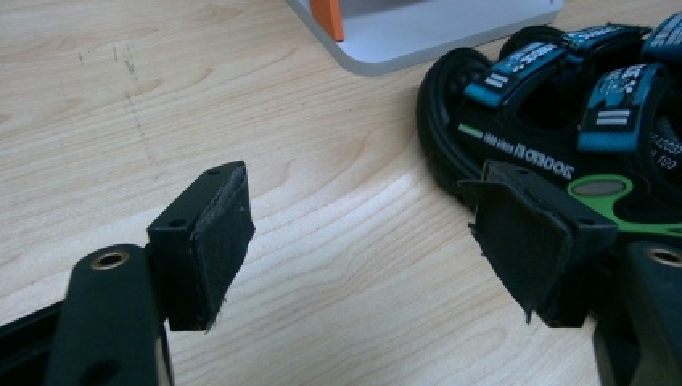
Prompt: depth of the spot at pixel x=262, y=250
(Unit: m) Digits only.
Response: 0.173

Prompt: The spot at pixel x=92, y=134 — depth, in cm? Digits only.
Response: 19.9

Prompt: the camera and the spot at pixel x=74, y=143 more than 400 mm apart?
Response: no

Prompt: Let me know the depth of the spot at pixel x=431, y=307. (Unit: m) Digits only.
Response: 0.167

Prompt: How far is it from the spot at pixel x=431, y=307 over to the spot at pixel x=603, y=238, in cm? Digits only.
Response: 10.9

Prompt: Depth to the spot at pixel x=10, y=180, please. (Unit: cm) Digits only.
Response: 17.7

